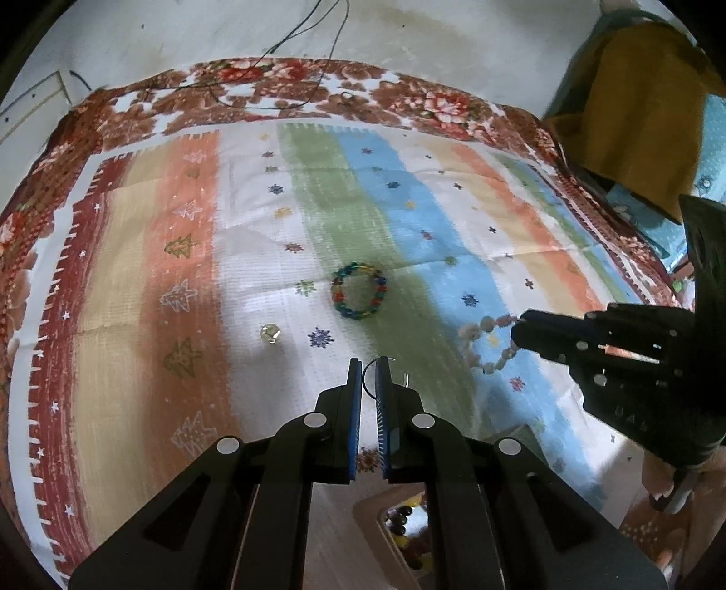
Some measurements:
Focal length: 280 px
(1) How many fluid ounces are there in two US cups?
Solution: There are 16 US fluid ounces in two US cups.
(2) how far away is the striped cloth seen at (135, 317) from the camera in this shot
Give it in centimetres. Answer in JSON.
Solution: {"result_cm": 20.5}
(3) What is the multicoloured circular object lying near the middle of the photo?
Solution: It is a bracelet made of colourful beads.
(4) Quick one: depth of the open wooden jewelry box seen at (403, 531)? Give it in centimetres. Answer in JSON.
Solution: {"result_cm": 16.9}
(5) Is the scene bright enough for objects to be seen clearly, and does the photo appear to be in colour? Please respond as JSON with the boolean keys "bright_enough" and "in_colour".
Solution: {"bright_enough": true, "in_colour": true}
(6) hey which is further back, the spot at pixel (162, 267) or the spot at pixel (404, 454)
Answer in JSON.
Solution: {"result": "spot at pixel (162, 267)"}
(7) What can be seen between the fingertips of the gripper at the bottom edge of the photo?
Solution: A thin, ring-like hoop
